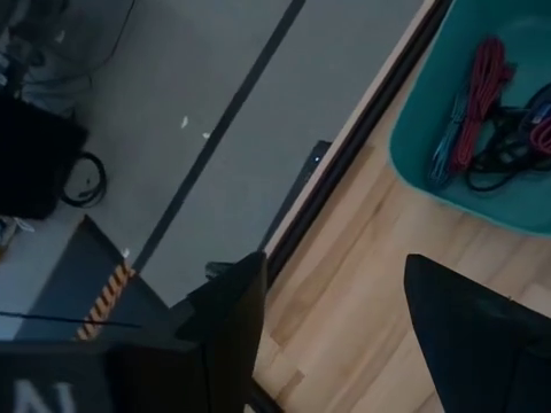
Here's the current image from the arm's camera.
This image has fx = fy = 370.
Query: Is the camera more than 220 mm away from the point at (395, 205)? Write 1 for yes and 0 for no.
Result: 1
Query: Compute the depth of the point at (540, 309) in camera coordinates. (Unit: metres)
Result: The camera is 0.357 m from the point at (540, 309).
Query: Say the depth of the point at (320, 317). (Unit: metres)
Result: It's about 0.476 m away.
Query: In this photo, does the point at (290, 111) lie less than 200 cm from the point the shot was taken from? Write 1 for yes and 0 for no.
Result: 1
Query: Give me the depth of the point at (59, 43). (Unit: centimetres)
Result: Its depth is about 262.5 cm.
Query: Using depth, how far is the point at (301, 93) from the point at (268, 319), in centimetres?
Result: approx 123.3 cm
